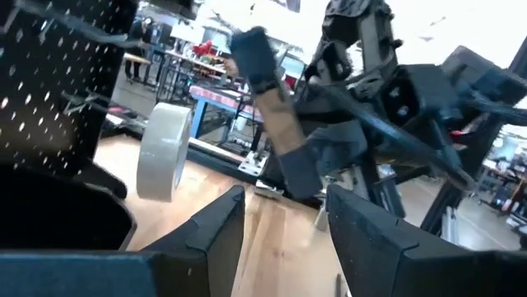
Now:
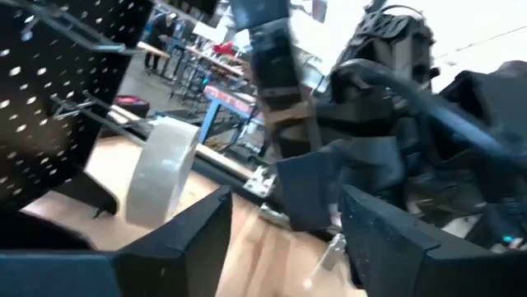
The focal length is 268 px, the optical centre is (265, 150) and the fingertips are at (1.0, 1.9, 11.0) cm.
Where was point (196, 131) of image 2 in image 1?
[189, 112]
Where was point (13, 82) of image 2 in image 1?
[34, 80]
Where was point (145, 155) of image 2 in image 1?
[148, 135]
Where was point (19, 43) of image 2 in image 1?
[36, 46]
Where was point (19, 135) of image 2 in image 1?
[39, 129]
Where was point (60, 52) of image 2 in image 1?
[65, 52]
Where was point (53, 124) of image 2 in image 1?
[63, 120]
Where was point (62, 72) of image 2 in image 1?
[68, 71]
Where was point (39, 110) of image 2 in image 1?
[52, 105]
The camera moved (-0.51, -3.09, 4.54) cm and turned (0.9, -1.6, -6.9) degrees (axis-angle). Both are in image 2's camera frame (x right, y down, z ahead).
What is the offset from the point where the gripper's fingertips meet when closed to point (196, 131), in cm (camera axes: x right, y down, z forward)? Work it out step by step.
Same point in image 1: (189, 112)
Lens distortion: small
Corrected for the turn = (189, 112) rotated by (-0.9, 1.6, 6.9) degrees = (202, 108)
Shift in y = 108 - 131 = -23 px
Pixels from centre = 108 - 150 = -42 px
Depth = (focal length * move down - pixels from centre * move ahead) / shift = (268 * (-3.09) - (-42) * 4.54) / (-23) = (-828.12 - (-190.68)) / (-23) = -637.44 / (-23) = 27.7 cm
Right of the camera = (x - centre x) * depth / focal length = (196 - 265) * 27.7 / 268 = -7.1 cm
Down from the camera = (y - centre y) * depth / focal length = (131 - 150) * 27.7 / 268 = -2.0 cm
Offset = (right, down, depth) - fingertips = (-7.1, -2.0, 27.7) - (1.0, 1.9, 11.0) = (-8.1, -3.9, 16.7) cm
Would the fingertips close on that exact spot? no
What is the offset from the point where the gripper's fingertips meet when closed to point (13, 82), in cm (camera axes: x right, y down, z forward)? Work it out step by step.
Same point in image 1: (34, 80)
Lens distortion: small
Corrected for the turn = (34, 80) rotated by (-0.9, 1.6, 6.9) degrees = (57, 60)
Shift in x = 57 - 13 = 44 px
Pixels from centre = 57 - 265 = -208 px
Depth = (focal length * move right - pixels from centre * move ahead) / shift = (268 * (-0.51) - (-208) * 4.54) / 44 = (-136.68 - (-944.32)) / 44 = 807.64 / 44 = 18.4 cm
Right of the camera ~ -17.5 cm
Down from the camera ~ -4.8 cm
Offset = (right, down, depth) - fingertips = (-17.5, -4.8, 18.4) - (1.0, 1.9, 11.0) = (-18.5, -6.7, 7.4) cm
Would the fingertips close on that exact spot? no
